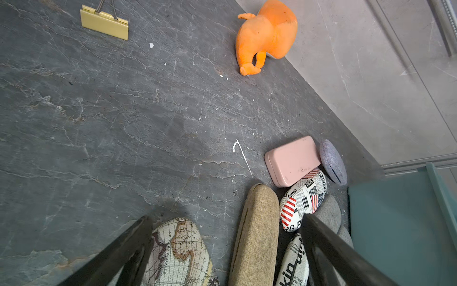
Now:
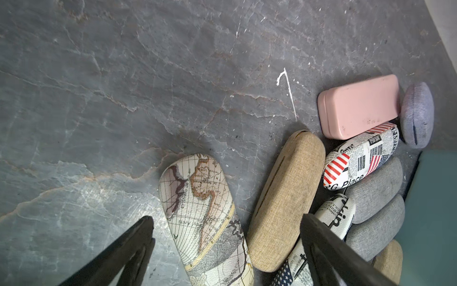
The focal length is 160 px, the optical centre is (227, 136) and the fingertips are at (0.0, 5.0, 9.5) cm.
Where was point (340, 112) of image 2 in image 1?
[281, 166]
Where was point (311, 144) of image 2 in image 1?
[265, 193]
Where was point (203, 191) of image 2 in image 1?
[183, 251]
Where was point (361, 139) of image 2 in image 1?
[300, 184]
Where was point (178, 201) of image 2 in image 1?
[161, 267]
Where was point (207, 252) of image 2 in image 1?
out of view
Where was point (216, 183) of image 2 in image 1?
[194, 242]
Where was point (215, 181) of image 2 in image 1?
[193, 240]
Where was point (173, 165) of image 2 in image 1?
[154, 231]
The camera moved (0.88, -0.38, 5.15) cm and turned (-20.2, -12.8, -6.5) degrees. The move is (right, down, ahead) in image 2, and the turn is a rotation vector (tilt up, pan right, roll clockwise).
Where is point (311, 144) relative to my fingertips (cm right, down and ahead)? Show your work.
In image 1: (265, 193)
Lens distortion: small, but non-square pixels can throw off triangulation
Depth by eye: about 19.5 cm
Right of the camera = (x - centre x) * depth / focal length = (311 - 227) * 19.5 / 160 = 10.2 cm
Down from the camera = (y - centre y) * depth / focal length = (144 - 136) * 19.5 / 160 = 1.0 cm
From the fingertips = (right, down, depth) - fingertips = (10.2, 1.0, 19.5) - (0.0, 5.0, 9.5) = (10.2, -4.0, 10.0) cm
Would the fingertips close on that exact spot? no
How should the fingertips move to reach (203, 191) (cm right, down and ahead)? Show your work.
In image 1: (183, 251)
Lens distortion: small, but non-square pixels can throw off triangulation
Depth by eye: about 14.3 cm
Right of the camera: about -2.2 cm
Down from the camera: about 4.5 cm
From the fingertips = (right, down, depth) - fingertips = (-2.2, 4.5, 14.3) - (0.0, 5.0, 9.5) = (-2.2, -0.5, 4.8) cm
Would the fingertips close on that exact spot? no
